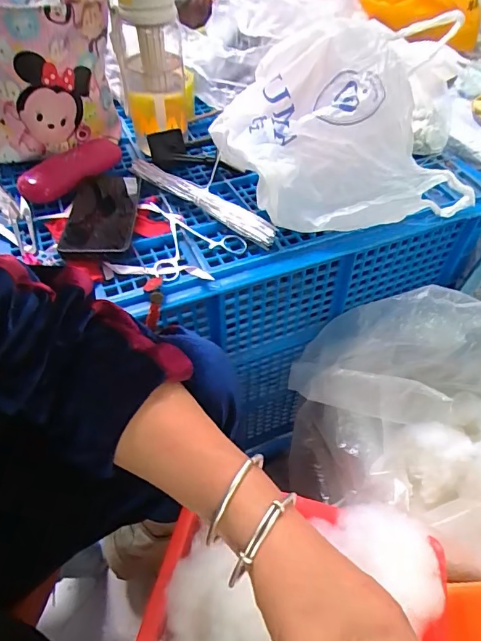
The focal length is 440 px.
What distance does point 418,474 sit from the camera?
54.6 centimetres

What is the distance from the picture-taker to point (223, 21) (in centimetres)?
69.1

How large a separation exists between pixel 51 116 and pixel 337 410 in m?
0.511

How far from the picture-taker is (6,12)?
47.1cm

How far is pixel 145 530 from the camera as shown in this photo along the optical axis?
0.666 metres

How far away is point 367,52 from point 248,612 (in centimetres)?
56.5

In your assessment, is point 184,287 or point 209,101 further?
point 209,101

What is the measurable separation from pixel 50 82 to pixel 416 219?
0.475 m

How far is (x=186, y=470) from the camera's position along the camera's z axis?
0.290 metres

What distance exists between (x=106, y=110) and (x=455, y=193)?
49.2 cm

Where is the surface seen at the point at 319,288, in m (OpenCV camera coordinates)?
(0.102, -0.041, 0.574)

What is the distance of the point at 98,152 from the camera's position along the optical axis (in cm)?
59.2

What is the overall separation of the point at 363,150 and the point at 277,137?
3.96 inches

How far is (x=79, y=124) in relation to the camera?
0.599 metres

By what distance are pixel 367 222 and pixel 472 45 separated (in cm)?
67.9

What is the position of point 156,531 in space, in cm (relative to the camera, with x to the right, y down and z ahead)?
(-12.6, 31.7, 66.4)

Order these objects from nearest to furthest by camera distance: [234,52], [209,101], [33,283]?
[33,283] < [234,52] < [209,101]

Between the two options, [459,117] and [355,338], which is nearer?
[355,338]

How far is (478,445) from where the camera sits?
51.5 cm

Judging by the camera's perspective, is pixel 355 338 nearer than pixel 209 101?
Yes

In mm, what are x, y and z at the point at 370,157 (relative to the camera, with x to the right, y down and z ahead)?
(150, -187, 509)

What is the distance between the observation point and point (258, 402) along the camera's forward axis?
0.731 m

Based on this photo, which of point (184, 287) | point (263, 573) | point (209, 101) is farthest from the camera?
point (209, 101)
